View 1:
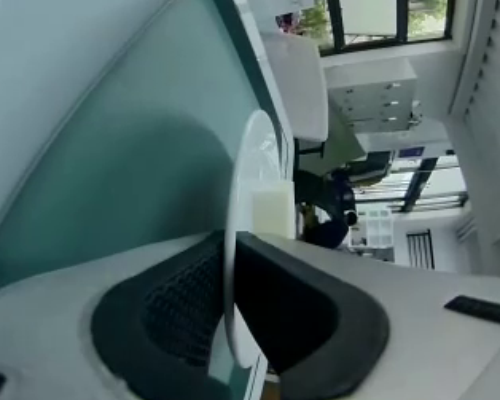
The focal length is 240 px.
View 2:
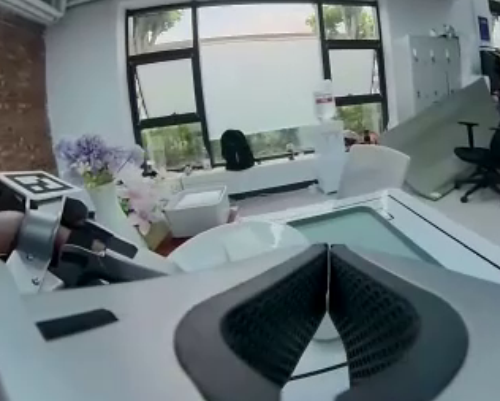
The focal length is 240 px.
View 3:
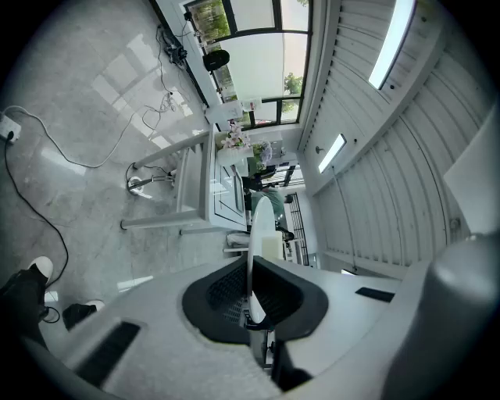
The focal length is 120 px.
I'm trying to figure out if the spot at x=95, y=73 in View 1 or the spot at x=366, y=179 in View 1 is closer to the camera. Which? the spot at x=95, y=73 in View 1
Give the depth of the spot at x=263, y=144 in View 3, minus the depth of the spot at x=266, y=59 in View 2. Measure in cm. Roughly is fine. -225 centimeters
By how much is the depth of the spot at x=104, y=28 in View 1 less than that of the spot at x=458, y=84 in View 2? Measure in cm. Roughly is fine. 203 centimeters
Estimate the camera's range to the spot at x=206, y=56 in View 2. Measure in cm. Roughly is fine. 284 centimeters
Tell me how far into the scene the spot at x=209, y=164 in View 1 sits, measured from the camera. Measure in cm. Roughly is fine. 17 centimeters
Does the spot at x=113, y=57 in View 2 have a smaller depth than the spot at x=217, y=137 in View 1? no
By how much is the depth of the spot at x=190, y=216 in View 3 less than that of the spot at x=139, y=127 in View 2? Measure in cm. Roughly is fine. 272 centimeters
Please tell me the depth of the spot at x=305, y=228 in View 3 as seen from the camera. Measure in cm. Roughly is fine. 796 centimeters
